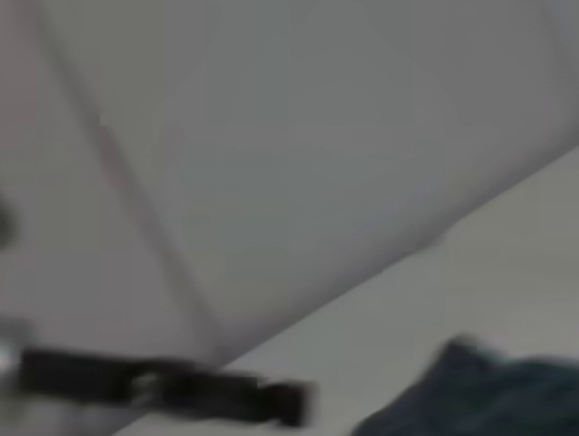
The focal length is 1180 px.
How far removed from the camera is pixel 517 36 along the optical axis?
980mm

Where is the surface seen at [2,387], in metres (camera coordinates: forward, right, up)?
(0.558, -0.136, -0.081)

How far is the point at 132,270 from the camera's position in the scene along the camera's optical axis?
887mm

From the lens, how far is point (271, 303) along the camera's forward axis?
0.941m

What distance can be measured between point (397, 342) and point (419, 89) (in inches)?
9.05

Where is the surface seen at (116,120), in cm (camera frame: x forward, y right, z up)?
(85.9, -12.6, 7.1)

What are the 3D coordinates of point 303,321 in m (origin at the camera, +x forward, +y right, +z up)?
(0.943, 0.011, -0.082)

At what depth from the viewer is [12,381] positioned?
21.96 inches

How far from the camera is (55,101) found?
2.750ft

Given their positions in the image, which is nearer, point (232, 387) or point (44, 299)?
point (232, 387)

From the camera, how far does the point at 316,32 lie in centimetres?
91.0

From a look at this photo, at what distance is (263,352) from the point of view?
91.5cm

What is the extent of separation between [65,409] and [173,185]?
7.44 inches

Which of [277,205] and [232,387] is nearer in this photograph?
[232,387]

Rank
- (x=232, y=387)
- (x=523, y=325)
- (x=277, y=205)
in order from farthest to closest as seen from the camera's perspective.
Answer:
(x=277, y=205)
(x=523, y=325)
(x=232, y=387)

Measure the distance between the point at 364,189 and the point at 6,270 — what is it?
0.954ft

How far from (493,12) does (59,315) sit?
41.7 cm

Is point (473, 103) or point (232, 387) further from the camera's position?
point (473, 103)

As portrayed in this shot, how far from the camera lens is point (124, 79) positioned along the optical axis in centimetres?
85.6

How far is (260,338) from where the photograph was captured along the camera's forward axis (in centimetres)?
94.2

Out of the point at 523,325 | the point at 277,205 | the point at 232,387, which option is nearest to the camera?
the point at 232,387

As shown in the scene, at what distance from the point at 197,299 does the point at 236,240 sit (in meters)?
0.055

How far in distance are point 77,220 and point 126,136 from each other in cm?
7.2
